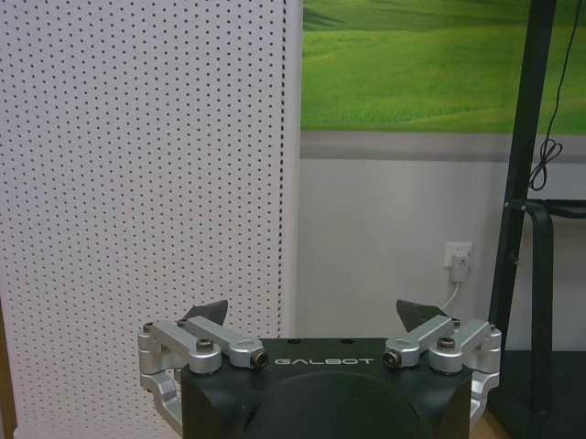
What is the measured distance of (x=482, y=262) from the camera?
1.161 m

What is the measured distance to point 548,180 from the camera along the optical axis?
1.110 m

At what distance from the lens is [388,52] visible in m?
1.047

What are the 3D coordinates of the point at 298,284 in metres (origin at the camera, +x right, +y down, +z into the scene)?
(0.014, 0.197, 1.194)

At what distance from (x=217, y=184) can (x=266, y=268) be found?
0.556 feet

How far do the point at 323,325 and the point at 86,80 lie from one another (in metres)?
0.966

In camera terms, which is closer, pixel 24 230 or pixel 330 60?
pixel 24 230

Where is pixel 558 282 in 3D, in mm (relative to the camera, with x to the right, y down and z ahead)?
(859, 184, 1165)

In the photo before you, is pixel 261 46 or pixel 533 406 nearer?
pixel 261 46

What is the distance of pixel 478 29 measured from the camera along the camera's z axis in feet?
3.376

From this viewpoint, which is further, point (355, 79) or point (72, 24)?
point (355, 79)

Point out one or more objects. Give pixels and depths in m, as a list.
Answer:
- white appliance (138,183): 0.613 m

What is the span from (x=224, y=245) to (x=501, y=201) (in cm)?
91.9

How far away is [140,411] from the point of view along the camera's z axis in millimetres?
701

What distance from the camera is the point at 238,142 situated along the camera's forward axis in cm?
59.7

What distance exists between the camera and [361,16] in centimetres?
103.1

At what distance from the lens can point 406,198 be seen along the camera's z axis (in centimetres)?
112.9

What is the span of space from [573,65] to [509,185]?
41.5cm
